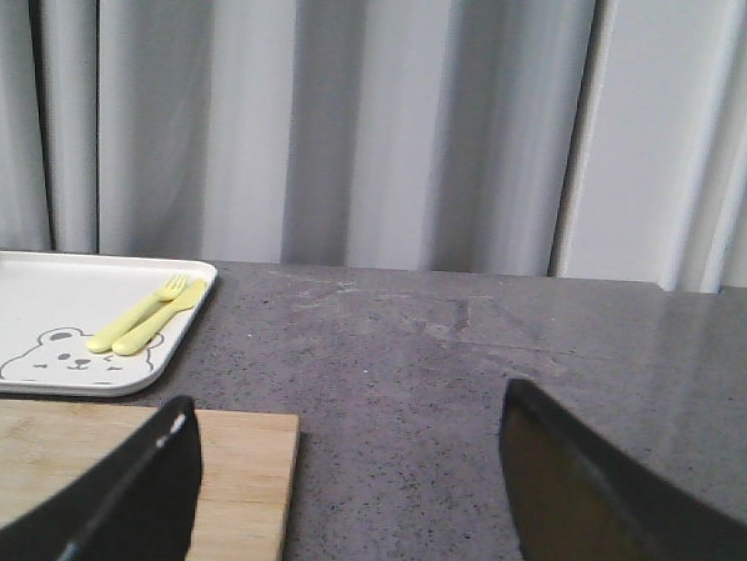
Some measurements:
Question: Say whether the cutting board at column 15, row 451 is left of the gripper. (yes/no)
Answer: Yes.

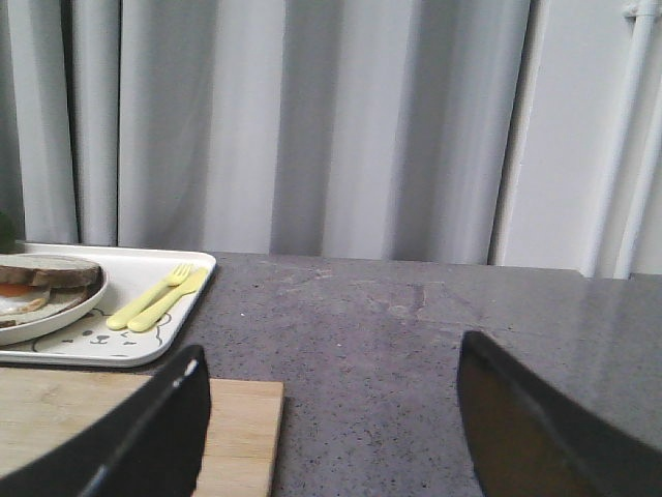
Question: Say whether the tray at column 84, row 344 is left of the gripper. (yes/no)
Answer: Yes.

